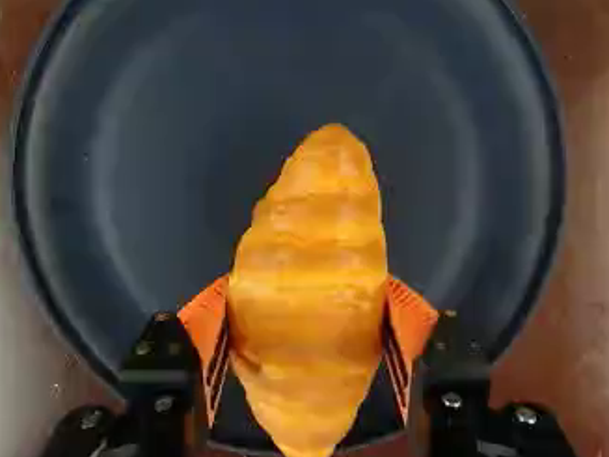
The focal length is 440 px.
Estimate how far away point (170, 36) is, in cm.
20.9
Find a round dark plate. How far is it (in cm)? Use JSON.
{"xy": [257, 19], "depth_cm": 20.7}
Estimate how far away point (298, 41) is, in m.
0.208
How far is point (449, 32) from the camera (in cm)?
19.7
